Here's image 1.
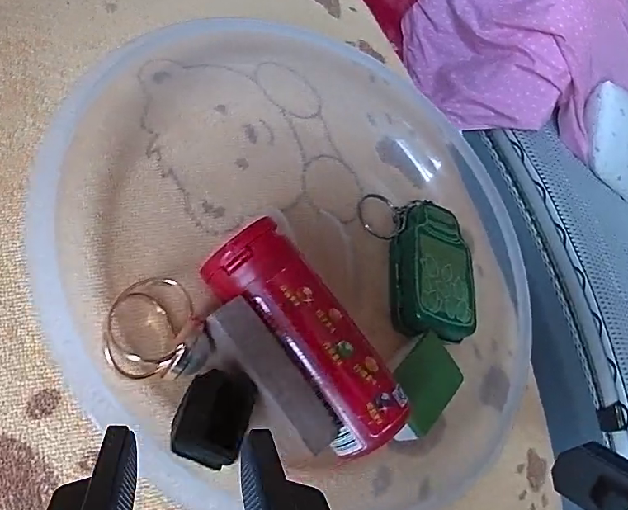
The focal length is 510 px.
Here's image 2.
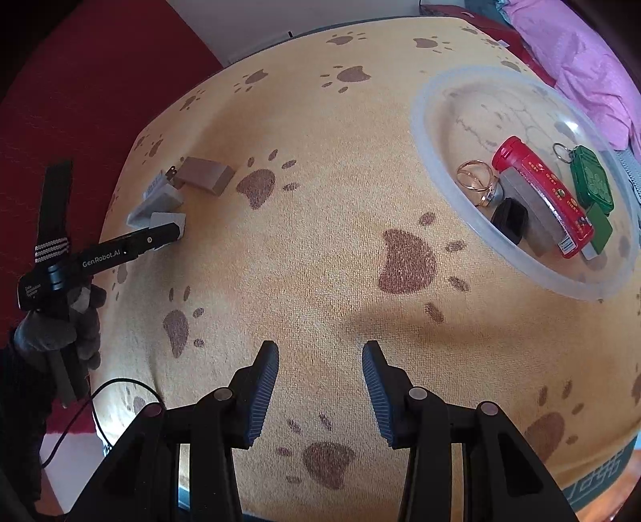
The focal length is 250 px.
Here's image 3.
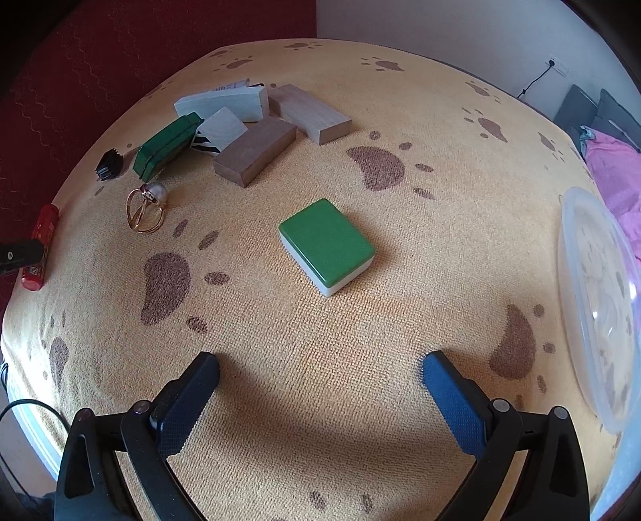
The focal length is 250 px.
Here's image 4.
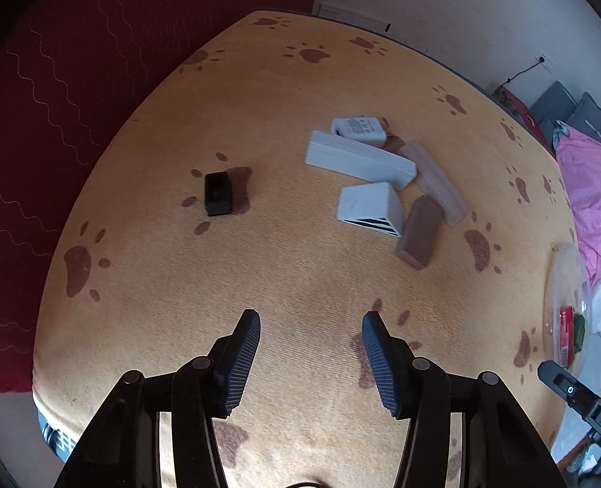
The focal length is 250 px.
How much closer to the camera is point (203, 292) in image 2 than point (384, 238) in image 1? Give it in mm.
46 mm

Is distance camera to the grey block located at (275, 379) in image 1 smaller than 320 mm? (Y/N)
Y

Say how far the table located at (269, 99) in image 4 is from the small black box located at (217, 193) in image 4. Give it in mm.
around 131 mm

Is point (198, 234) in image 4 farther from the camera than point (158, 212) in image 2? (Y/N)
N

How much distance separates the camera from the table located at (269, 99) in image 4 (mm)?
around 225 mm

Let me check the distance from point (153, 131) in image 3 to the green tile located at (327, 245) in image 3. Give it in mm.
around 248 mm

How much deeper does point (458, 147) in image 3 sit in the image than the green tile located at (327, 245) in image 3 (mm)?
around 56 mm

